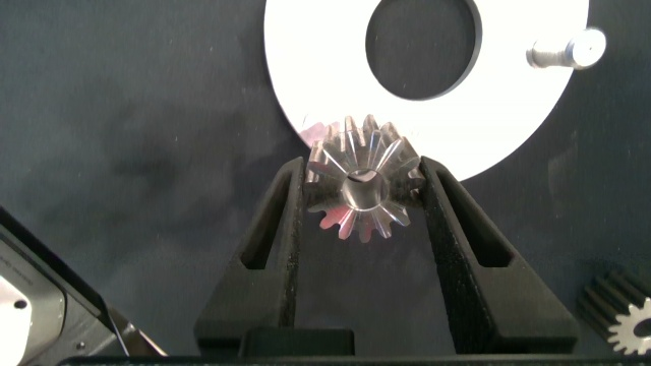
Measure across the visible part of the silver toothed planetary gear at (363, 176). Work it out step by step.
True span ≈ 4.1 cm
Opposite edges: (342, 238), (380, 128)
Span in the image = sqrt((380 - 342)^2 + (238 - 128)^2) = 116 px
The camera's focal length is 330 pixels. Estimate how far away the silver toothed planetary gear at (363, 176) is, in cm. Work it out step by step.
Distance from the camera = focal length * true span / span in the image = 330 * 4.1 / 116 = 11.7 cm
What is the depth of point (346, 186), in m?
0.116
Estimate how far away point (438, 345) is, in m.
0.217
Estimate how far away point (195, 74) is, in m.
0.154
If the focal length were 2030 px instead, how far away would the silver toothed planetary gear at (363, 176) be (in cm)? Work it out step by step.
Distance from the camera = focal length * true span / span in the image = 2030 * 4.1 / 116 = 71.8 cm
